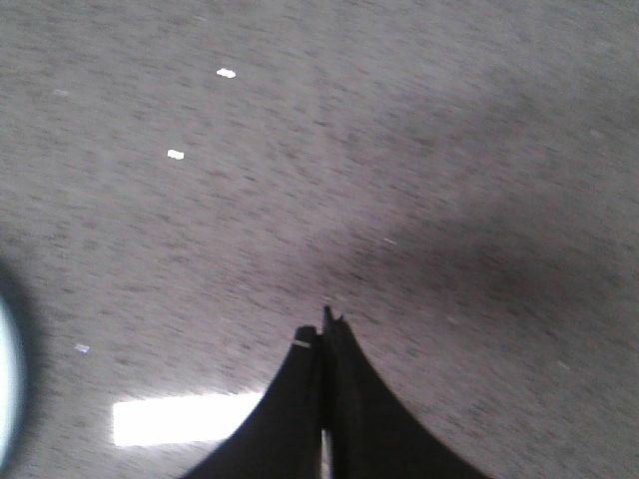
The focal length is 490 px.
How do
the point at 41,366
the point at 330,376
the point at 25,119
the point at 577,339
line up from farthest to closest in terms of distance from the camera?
the point at 25,119
the point at 41,366
the point at 577,339
the point at 330,376

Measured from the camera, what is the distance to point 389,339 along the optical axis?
0.260 metres

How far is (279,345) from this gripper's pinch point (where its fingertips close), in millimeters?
153

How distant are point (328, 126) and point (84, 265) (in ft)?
0.521

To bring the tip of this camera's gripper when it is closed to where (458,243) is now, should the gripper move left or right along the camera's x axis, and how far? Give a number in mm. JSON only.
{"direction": "right", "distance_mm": 73}

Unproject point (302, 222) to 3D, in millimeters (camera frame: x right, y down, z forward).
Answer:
(-8, -3, 272)

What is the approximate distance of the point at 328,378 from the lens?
0.297 feet

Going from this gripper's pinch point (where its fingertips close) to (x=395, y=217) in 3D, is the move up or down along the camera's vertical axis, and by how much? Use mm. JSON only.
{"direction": "up", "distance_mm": 38}

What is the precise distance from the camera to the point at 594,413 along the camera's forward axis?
0.247 metres

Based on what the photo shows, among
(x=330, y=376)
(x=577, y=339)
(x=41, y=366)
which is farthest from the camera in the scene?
(x=41, y=366)

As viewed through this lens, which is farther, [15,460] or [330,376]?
[15,460]

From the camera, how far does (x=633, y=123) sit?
264mm

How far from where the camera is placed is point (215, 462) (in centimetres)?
6.5

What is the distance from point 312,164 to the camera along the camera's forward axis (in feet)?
0.906

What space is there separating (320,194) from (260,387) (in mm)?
109

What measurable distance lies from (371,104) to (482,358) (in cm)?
14.9

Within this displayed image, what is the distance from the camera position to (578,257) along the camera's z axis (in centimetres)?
25.7

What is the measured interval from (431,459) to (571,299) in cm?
22.3

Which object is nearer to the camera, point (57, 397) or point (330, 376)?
point (330, 376)

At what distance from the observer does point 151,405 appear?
0.266 m

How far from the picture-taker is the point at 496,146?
269 millimetres

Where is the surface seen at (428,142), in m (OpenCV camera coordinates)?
(0.062, -0.047, 0.272)

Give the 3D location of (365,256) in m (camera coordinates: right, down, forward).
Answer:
(0.027, 0.016, 0.267)

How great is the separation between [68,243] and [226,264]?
9.2 centimetres

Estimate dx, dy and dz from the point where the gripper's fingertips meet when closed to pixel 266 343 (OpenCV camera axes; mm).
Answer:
(-30, 30, 148)

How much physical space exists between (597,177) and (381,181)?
0.113 m

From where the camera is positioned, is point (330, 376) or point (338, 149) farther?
point (338, 149)
